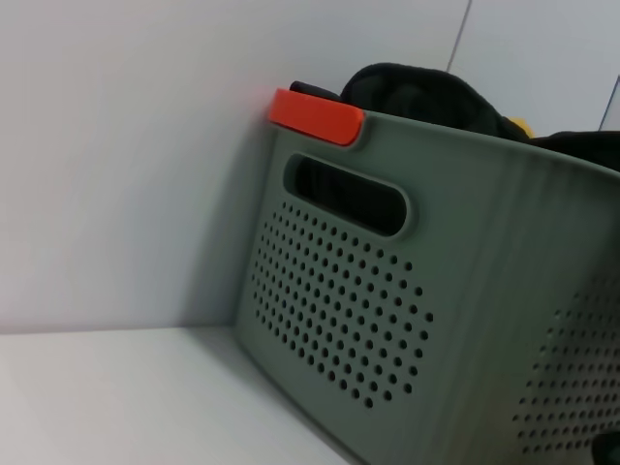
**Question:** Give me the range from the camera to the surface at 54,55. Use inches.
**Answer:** 14.5 in.

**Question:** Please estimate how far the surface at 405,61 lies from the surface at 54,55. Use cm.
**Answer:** 30.7 cm.

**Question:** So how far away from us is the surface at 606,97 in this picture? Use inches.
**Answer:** 32.4 in.

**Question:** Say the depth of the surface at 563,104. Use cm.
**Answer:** 75.4 cm.

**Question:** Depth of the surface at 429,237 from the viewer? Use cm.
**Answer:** 34.0 cm.

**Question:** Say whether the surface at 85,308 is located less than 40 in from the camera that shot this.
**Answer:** Yes.

